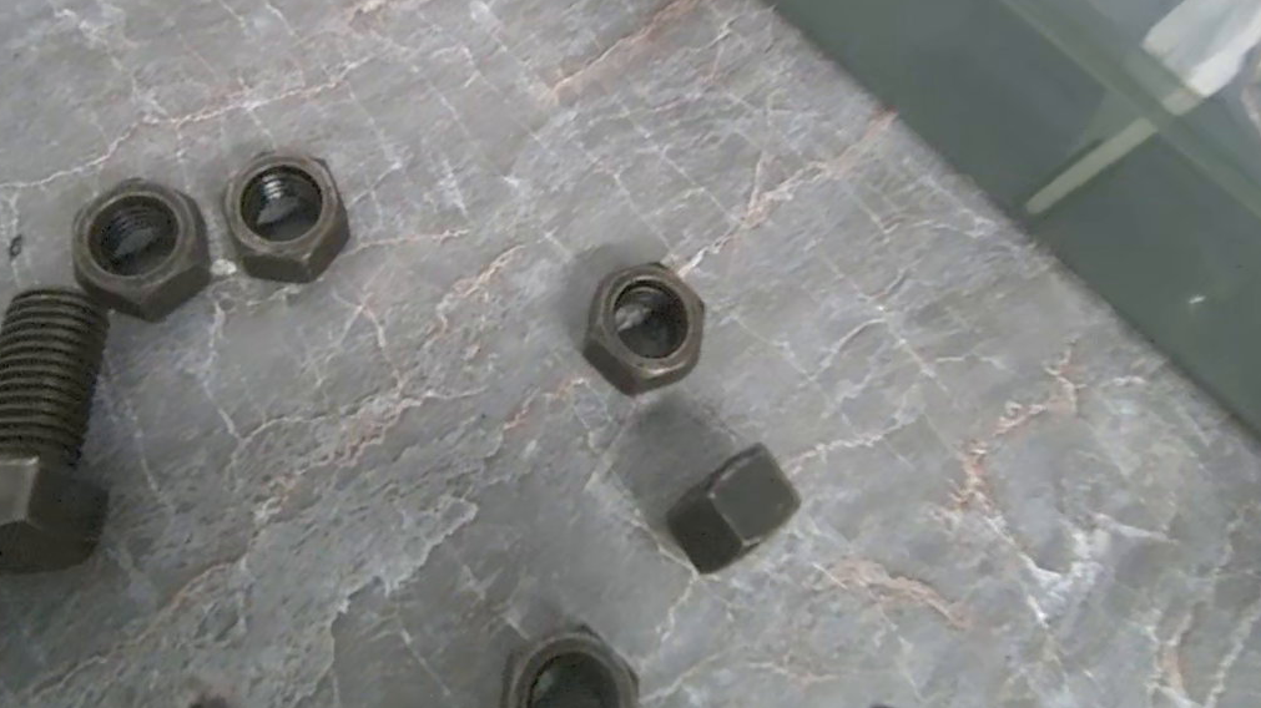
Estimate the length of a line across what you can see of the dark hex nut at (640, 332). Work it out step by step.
True size ≈ 2.3 cm
Edges: (600, 373), (687, 285)
Apparent size = √((687 − 600)² + (373 − 285)²) = 124 px
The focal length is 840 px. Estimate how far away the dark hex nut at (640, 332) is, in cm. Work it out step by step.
Depth = focal length × true size / apparent size = 840 × 2.3 / 124 = 15.6 cm
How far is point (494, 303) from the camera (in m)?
0.167
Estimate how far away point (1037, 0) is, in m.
0.156
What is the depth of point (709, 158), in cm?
18.8
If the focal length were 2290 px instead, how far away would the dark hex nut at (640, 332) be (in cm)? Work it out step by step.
Depth = focal length × true size / apparent size = 2290 × 2.3 / 124 = 42.5 cm
